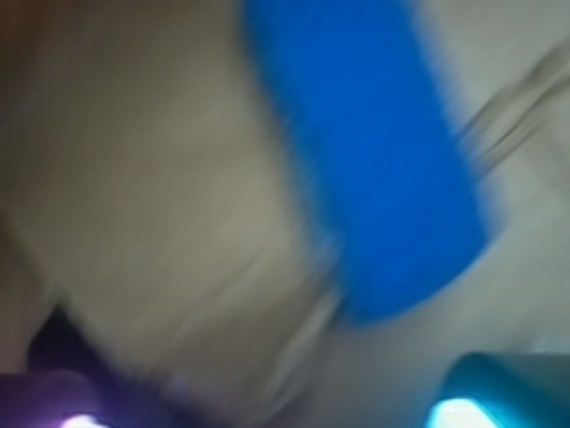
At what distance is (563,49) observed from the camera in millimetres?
121

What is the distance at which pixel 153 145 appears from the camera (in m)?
0.129

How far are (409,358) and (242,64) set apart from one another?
0.070 m

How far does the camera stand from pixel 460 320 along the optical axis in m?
0.120

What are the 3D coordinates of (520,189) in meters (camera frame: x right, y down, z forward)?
(0.046, -0.005, 0.120)

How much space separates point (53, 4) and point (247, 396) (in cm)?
9.9

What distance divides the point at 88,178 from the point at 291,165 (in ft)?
0.149

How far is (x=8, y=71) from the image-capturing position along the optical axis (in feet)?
0.445

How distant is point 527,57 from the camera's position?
12.1cm

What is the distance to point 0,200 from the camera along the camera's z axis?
133mm

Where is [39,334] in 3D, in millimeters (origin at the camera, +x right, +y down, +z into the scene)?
(-55, 27, 130)

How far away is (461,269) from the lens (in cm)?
11.8

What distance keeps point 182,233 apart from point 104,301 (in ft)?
0.076

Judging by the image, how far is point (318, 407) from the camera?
0.400ft

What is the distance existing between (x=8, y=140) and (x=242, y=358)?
0.240ft

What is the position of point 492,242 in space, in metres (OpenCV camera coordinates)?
(0.040, 0.005, 0.119)

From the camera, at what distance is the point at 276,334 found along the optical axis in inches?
4.86

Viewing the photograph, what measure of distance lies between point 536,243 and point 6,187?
11.4 cm
